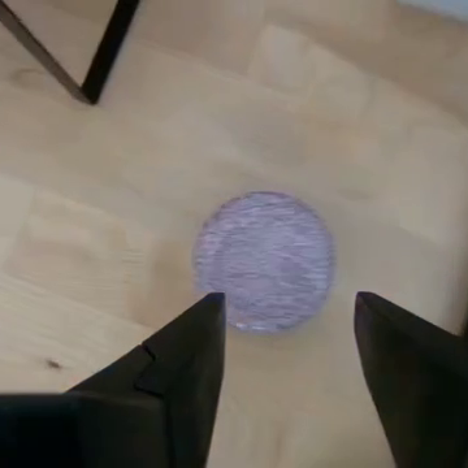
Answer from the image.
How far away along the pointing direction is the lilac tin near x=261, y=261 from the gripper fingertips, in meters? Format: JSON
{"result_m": 0.074}

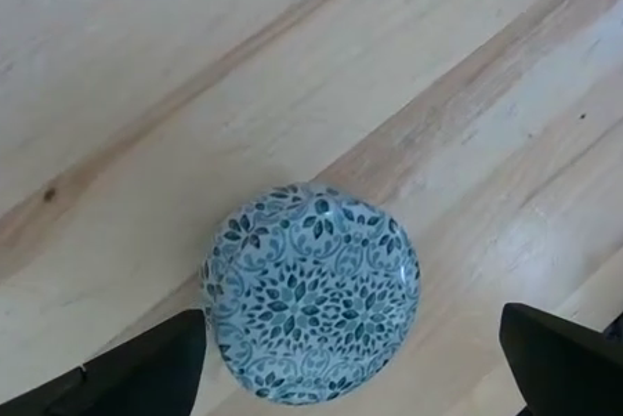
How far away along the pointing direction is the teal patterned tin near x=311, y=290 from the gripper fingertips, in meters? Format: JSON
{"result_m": 0.011}

